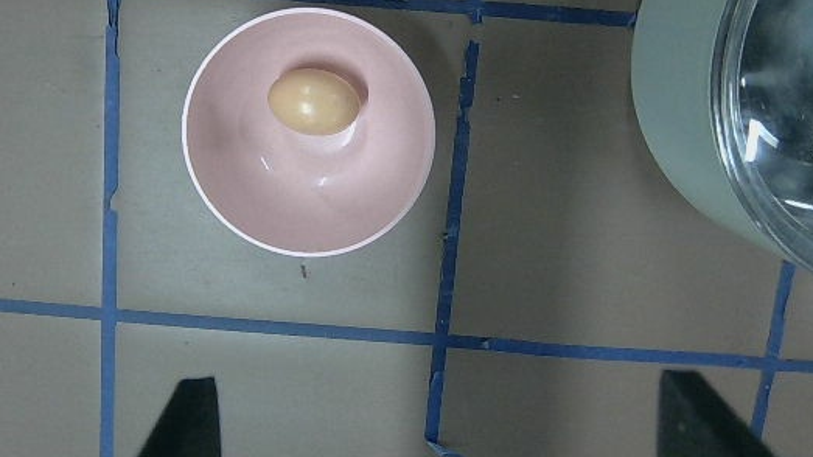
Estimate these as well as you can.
(1) To push the lid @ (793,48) off the nearer of the photo's left and right edges, which side of it do I poke, right or left?
(a) right (b) left
Solution: b
(2) From the camera's view, which way would the lid have to be slid to move it away from the gripper, right or left?
(a) left (b) right
Solution: b
